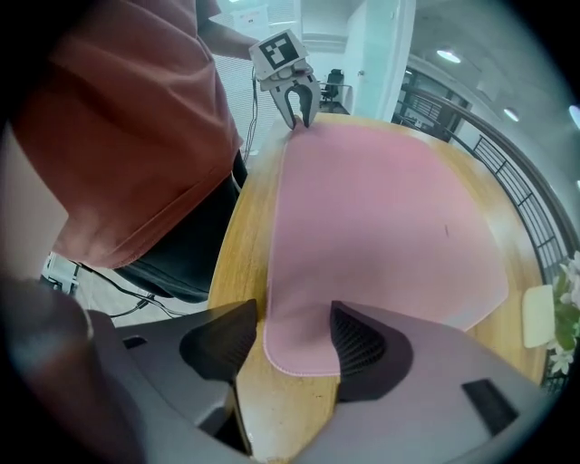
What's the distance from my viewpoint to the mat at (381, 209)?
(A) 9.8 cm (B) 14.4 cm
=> (B) 14.4 cm
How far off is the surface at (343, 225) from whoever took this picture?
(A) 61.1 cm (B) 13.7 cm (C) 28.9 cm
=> (B) 13.7 cm
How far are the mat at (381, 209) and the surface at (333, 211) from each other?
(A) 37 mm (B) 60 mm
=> (B) 60 mm
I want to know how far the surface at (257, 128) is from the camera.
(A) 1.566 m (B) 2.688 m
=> (A) 1.566 m
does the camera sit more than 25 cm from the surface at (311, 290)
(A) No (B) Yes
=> (A) No
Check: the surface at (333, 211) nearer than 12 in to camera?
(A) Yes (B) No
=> (A) Yes
